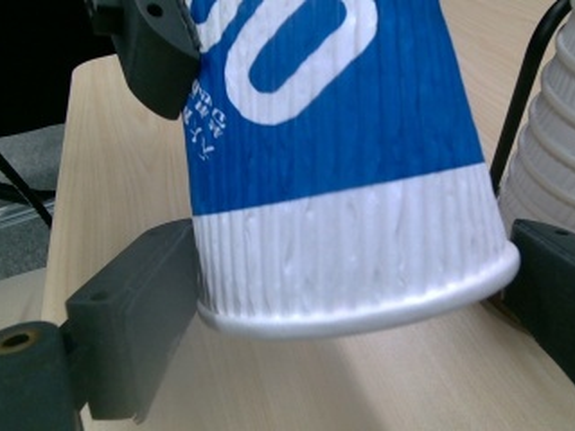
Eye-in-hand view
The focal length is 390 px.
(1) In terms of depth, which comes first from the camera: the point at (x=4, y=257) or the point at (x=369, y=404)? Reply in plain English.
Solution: the point at (x=369, y=404)
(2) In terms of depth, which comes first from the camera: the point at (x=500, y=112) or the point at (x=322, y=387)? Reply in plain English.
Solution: the point at (x=322, y=387)
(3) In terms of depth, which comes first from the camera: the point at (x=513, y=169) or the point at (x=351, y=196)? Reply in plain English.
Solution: the point at (x=351, y=196)
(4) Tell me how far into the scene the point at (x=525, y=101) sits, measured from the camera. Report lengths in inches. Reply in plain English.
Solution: I'd say 6.1 in.
